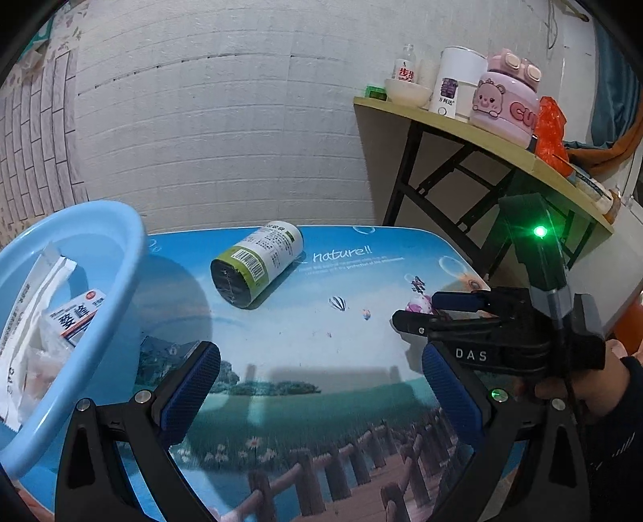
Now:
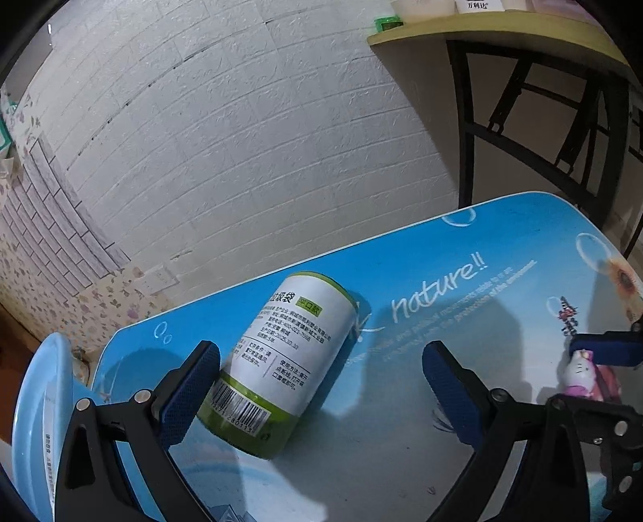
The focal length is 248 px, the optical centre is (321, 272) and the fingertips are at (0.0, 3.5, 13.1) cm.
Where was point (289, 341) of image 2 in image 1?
[280, 245]
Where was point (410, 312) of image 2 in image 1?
[323, 260]
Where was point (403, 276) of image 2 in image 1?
[323, 245]
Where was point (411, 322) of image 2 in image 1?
[322, 263]
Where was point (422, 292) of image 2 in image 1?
[331, 253]
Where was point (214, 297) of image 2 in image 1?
[189, 234]
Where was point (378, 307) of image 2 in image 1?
[308, 253]
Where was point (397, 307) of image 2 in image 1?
[316, 256]
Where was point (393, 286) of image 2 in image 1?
[316, 247]
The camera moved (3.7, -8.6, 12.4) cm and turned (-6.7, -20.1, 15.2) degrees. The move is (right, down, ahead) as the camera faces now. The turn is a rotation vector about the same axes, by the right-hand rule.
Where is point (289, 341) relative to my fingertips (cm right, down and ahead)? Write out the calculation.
In image 1: (280, 245)
Lens distortion: small
With the camera's turn undone = (280, 245) rotated by (6.7, 20.1, -15.2) degrees = (357, 216)
Disparity in y = 216 - 341 = -125 px
Pixels from centre = 216 - 272 = -56 px
Depth = (focal length · move down - pixels from centre · move ahead) / disparity = (248 · (-8.6) - (-56) · 12.4) / (-125) = (-2132.8 - (-694.4)) / (-125) = -1438.4 / (-125) = 11.5 cm
Right of the camera = (x - centre x) · depth / focal length = (289 - 321) · 11.5 / 248 = -1.5 cm
Down from the camera = (y - centre y) · depth / focal length = (341 - 272) · 11.5 / 248 = 3.2 cm
From the fingertips = (right, down, depth) - fingertips = (-1.5, 3.2, 11.5) - (0.0, 3.5, 13.1) = (-1.5, -0.3, -1.6) cm
Between the fingers? yes
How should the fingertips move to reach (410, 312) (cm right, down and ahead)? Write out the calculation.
In image 1: (323, 260)
Lens distortion: small
With the camera's turn undone = (323, 260) rotated by (6.7, 20.1, -15.2) degrees = (406, 217)
Disparity in y = 217 - 312 = -95 px
Pixels from centre = 217 - 272 = -55 px
Depth = (focal length · move down - pixels from centre · move ahead) / disparity = (248 · (-8.6) - (-55) · 12.4) / (-95) = (-2132.8 - (-682)) / (-95) = -1450.8 / (-95) = 15.3 cm
Right of the camera ≈ 5.9 cm
Down from the camera ≈ 2.7 cm
From the fingertips = (right, down, depth) - fingertips = (5.9, 2.7, 15.3) - (0.0, 3.5, 13.1) = (5.9, -0.8, 2.2) cm
Between the fingers? no
